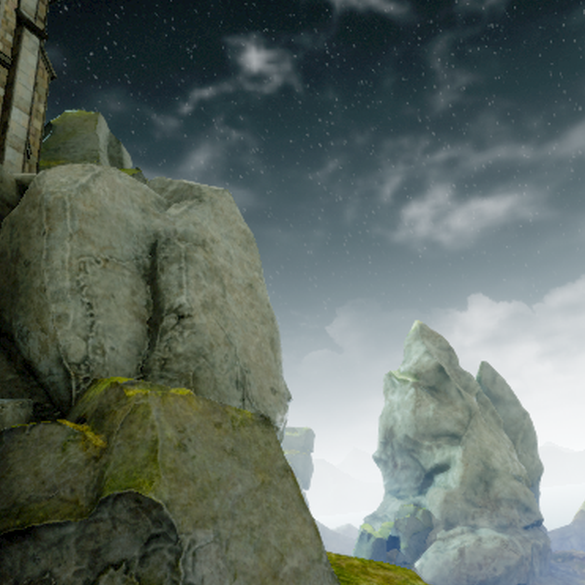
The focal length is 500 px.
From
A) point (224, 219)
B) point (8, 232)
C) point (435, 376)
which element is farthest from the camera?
point (435, 376)

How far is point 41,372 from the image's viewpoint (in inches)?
464

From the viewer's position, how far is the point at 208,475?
887 centimetres

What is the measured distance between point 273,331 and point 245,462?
828 centimetres

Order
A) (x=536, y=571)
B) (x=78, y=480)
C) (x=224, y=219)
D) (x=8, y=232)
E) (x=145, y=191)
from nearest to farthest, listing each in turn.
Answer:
(x=78, y=480) < (x=8, y=232) < (x=145, y=191) < (x=224, y=219) < (x=536, y=571)

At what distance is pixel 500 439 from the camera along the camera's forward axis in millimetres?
55235

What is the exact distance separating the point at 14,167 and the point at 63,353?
361 inches

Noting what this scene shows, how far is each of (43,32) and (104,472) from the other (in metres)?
18.3

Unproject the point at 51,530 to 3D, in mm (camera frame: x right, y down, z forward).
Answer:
(-3532, 3533, 7933)

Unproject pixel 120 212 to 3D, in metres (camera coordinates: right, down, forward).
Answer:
(-4.62, -2.21, 14.27)

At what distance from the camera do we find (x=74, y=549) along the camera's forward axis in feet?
25.7

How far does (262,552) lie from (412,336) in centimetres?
5914

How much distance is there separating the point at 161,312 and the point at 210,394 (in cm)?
254

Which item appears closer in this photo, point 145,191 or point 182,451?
point 182,451

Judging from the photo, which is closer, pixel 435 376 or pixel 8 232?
pixel 8 232

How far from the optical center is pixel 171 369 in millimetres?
13019

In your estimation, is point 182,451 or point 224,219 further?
point 224,219

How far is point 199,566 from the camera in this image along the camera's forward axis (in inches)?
305

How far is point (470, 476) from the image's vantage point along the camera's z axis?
49426 mm

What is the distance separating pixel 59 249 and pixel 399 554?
44.3 metres

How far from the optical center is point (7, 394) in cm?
1125

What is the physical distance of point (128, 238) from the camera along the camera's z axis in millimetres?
14255

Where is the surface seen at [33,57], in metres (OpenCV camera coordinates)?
(-9.48, -8.75, 19.57)
